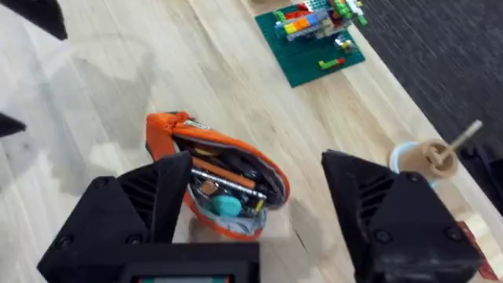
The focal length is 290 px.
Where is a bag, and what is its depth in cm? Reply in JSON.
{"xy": [175, 130], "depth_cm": 36.4}
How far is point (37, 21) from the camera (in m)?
0.264
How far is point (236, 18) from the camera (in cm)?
54.6
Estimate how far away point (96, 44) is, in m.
0.498
